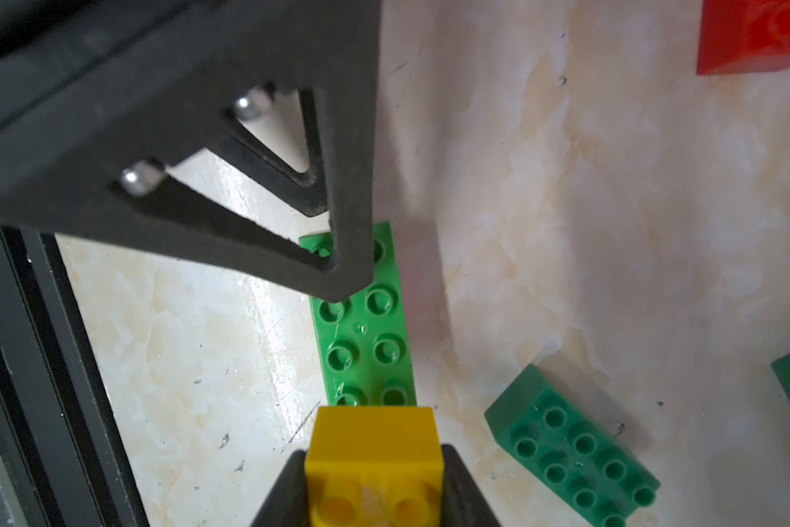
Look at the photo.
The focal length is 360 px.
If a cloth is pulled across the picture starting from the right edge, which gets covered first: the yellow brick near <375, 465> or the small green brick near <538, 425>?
the small green brick
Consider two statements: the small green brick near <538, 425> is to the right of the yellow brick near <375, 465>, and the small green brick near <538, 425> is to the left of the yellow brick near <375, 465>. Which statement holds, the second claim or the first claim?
the first claim
